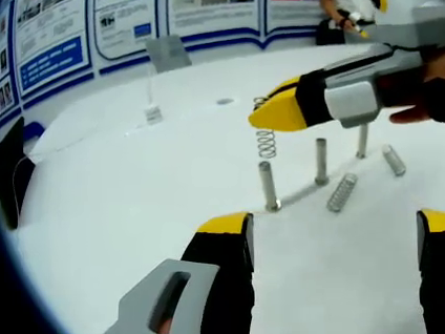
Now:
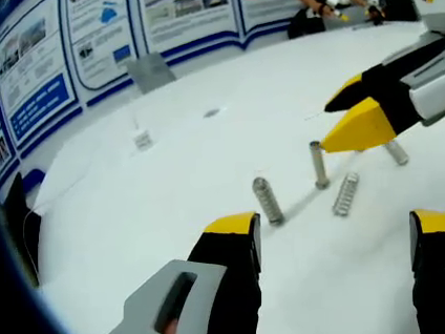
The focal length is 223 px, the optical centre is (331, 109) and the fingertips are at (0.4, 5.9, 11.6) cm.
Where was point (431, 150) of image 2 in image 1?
[428, 166]
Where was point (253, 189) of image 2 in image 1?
[258, 169]
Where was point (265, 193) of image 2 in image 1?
[267, 175]
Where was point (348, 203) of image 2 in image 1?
[342, 201]
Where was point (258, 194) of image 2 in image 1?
[261, 175]
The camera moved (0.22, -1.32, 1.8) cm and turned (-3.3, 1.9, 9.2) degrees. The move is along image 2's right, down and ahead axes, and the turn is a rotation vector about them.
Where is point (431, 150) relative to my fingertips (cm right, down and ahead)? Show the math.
Same point in image 1: (428, 166)
Lens distortion: large, but it has little effect on this depth
With the camera's turn undone = (428, 166) rotated by (3.3, -1.9, -9.2) degrees = (425, 137)
Disparity in y = 137 - 150 = -13 px
Pixels from centre = 137 - 109 = 28 px
Depth = (focal length · move down - pixels from centre · move ahead) / disparity = (223 · (-1.32) - 28 · 1.8) / (-13) = (-294.36 - 50.4) / (-13) = -344.76 / (-13) = 26.5 cm
Right of the camera ≈ 13.1 cm
Down from the camera ≈ 5.3 cm
Offset = (right, down, depth) - fingertips = (13.1, 5.3, 26.5) - (0.4, 5.9, 11.6) = (12.7, -0.6, 14.9) cm
Between the fingers? no
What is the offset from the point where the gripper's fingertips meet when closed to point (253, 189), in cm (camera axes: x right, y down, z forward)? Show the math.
Same point in image 1: (258, 169)
Lens distortion: too large to triangulate
Depth by eye ≈ 17.1 cm
Right of the camera ≈ -6.5 cm
Down from the camera ≈ 6.7 cm
Offset = (right, down, depth) - fingertips = (-6.5, 6.7, 17.1) - (0.4, 5.9, 11.6) = (-6.9, 0.8, 5.5) cm
Between the fingers? no
